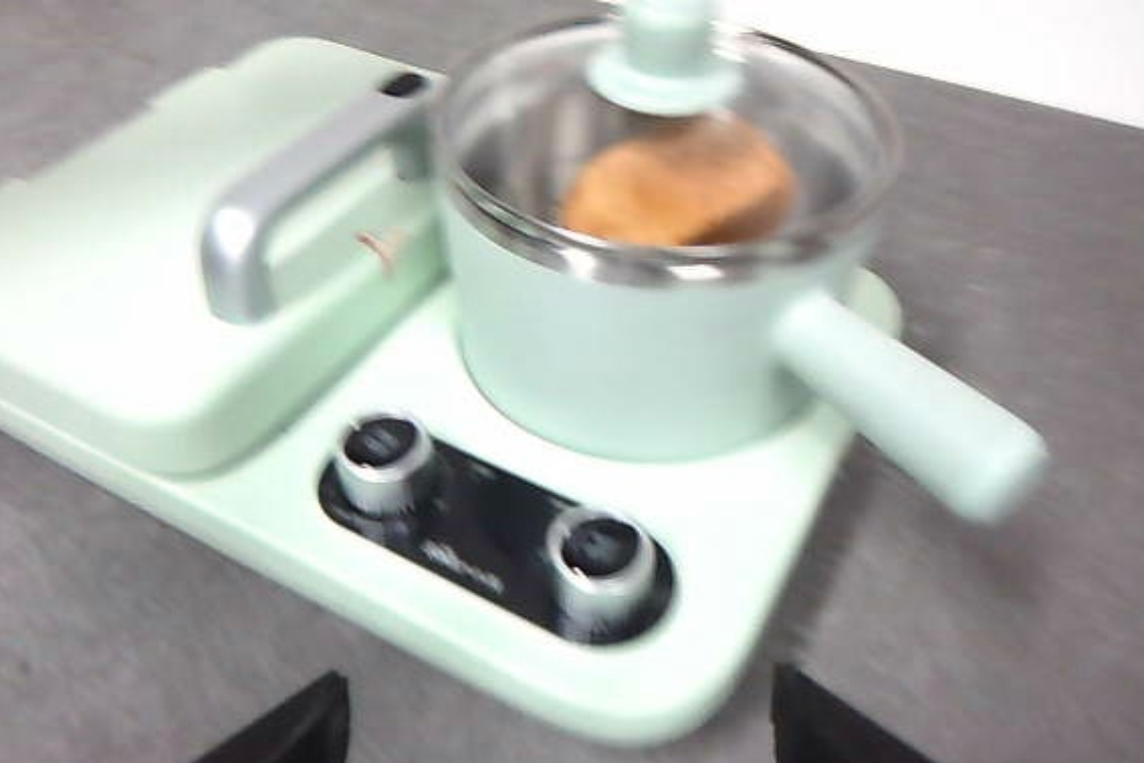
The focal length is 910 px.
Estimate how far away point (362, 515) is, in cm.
31.5
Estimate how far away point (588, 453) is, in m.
0.34
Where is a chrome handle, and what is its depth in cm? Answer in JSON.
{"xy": [245, 216], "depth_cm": 31.5}
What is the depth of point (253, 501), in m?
0.32
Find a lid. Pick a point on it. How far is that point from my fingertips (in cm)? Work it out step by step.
Where the fingertips would meet: pixel (566, 700), depth ≈ 12.3 cm
Lid: pixel (509, 91), depth ≈ 34.6 cm
Forward = object depth − fingertip depth = 34.6 − 12.3 = 22.3 cm
Right of the fingertips ≈ -2.0 cm
Down from the fingertips ≈ -17.7 cm
Straight-line distance = √(forward² + right² + down²) = √(22.3² + (-2.0)² + (-17.7)²) = 28.5 cm
